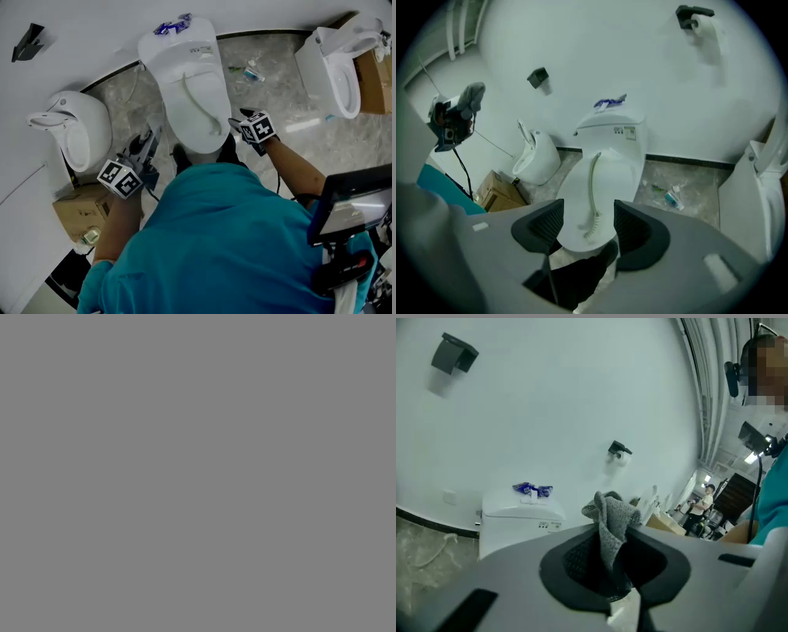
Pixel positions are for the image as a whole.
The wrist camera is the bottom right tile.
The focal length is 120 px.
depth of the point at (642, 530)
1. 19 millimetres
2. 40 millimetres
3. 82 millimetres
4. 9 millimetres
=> 3.
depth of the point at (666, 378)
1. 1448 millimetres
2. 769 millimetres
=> 2.
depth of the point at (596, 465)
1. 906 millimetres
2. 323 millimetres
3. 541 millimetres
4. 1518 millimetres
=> 1.
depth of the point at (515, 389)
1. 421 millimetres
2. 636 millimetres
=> 1.
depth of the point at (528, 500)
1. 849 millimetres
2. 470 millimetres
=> 2.
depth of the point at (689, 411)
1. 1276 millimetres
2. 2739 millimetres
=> 1.
